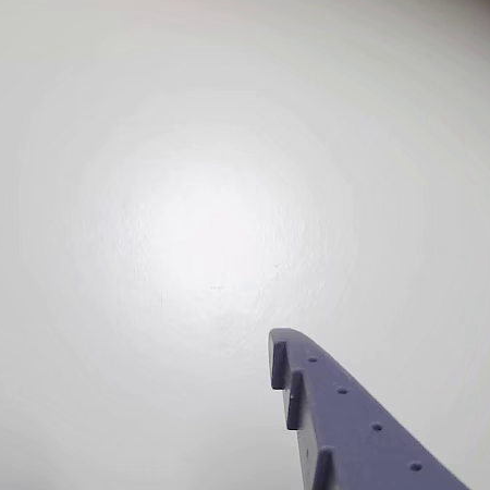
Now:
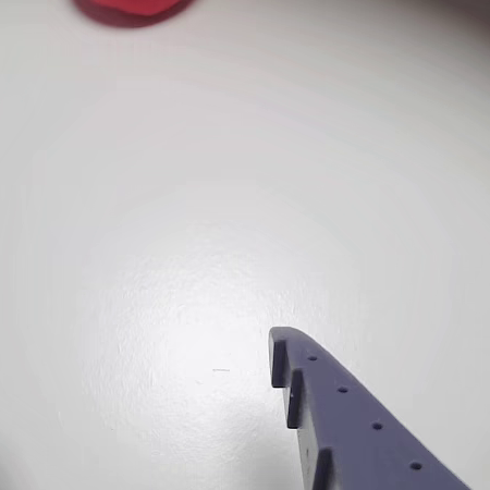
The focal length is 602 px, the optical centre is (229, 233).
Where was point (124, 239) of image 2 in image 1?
[134, 173]
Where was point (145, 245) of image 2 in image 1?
[151, 179]
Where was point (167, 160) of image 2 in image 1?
[169, 101]
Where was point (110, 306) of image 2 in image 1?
[123, 233]
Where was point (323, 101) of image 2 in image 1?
[307, 46]
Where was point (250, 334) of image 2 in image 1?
[241, 256]
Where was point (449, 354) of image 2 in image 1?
[407, 278]
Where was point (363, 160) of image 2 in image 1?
[340, 102]
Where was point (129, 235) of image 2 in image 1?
[137, 170]
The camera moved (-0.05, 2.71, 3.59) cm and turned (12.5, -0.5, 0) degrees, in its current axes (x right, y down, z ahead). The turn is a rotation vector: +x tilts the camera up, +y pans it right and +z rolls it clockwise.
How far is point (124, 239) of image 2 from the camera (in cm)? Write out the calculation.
Same point in image 1: (134, 173)
Lens distortion: small
With the camera's turn undone = (134, 173) rotated by (-12.5, 0.5, 0) degrees = (139, 305)
Parallax in y = 305 - 239 = 66 px
Pixels from centre = 305 - 233 = 72 px
Depth = (focal length × move down - pixels from centre × move ahead) / parallax = (602 × 2.71 - 72 × 3.59) / 66 = (1631.42 - 258.48) / 66 = 1372.94 / 66 = 20.8 cm
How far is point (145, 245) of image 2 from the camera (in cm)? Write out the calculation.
Same point in image 1: (151, 179)
Lens distortion: small
With the camera's turn undone = (151, 179) rotated by (-12.5, 0.5, 0) degrees = (156, 311)
Parallax in y = 311 - 245 = 66 px
Pixels from centre = 311 - 233 = 78 px
Depth = (focal length × move down - pixels from centre × move ahead) / parallax = (602 × 2.71 - 78 × 3.59) / 66 = (1631.42 - 280.02) / 66 = 1351.4 / 66 = 20.5 cm
